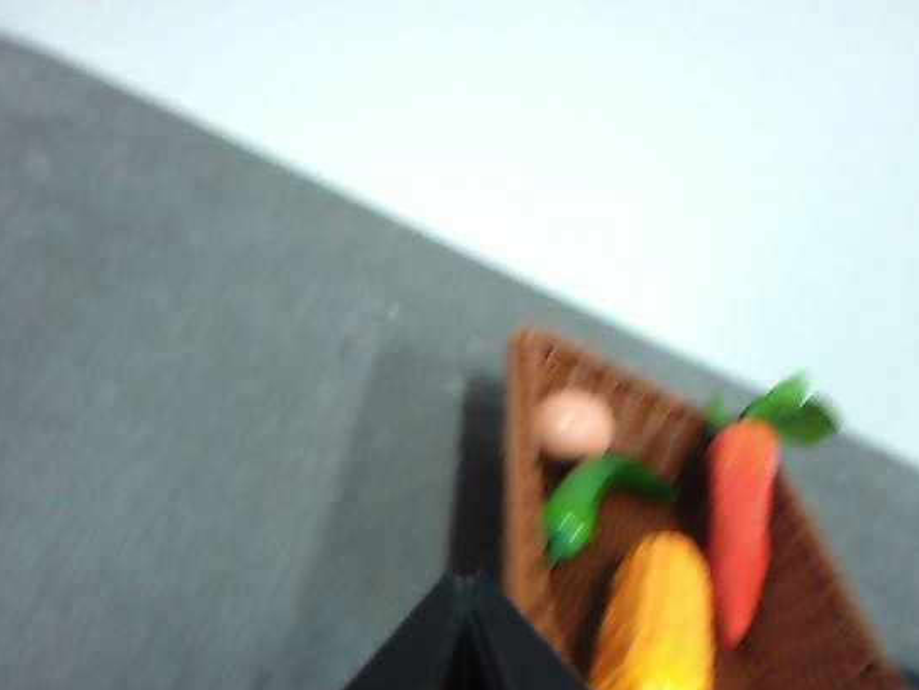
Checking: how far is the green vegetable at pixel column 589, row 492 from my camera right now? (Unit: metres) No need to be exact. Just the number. 0.40
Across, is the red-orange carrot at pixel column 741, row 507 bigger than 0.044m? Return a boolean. False
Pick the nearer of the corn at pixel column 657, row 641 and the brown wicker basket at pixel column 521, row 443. corn
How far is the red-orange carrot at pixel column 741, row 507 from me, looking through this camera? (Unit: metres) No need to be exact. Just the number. 0.44
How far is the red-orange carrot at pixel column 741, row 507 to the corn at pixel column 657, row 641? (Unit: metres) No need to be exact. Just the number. 0.17
